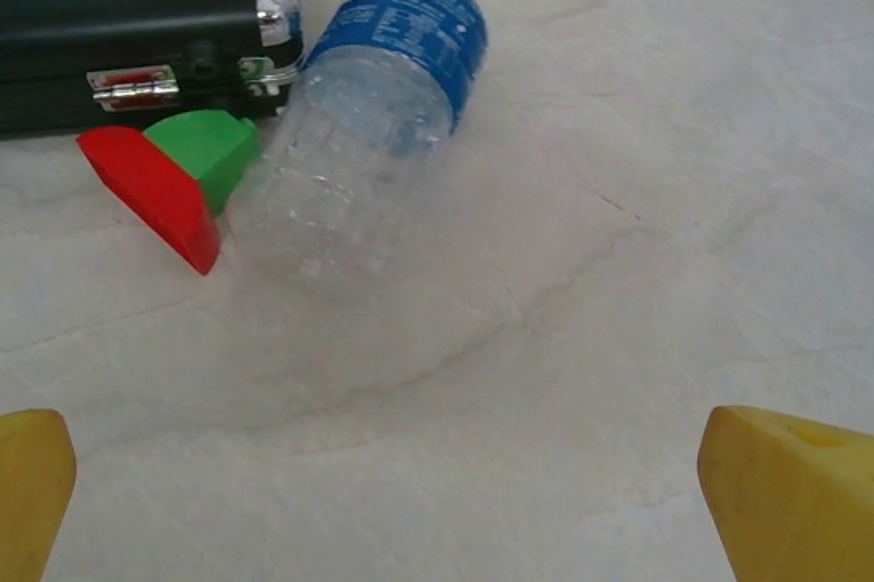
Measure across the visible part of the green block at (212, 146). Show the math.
Physical size ≈ 3.0 cm
Endpoints: (185, 170), (245, 119)
Size in pixels = sqrt((245 - 185)^2 + (170 - 119)^2) = 79 px
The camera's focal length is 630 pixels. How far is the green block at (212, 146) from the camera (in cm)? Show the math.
Distance = focal length * physical size / size in pixels = 630 * 3.0 / 79 = 23.9 cm
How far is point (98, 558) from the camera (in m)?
0.197
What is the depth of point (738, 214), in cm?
26.3
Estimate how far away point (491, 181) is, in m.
0.268
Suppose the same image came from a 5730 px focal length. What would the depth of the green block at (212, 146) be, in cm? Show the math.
Distance = focal length * physical size / size in pixels = 5730 * 3.0 / 79 = 217.6 cm
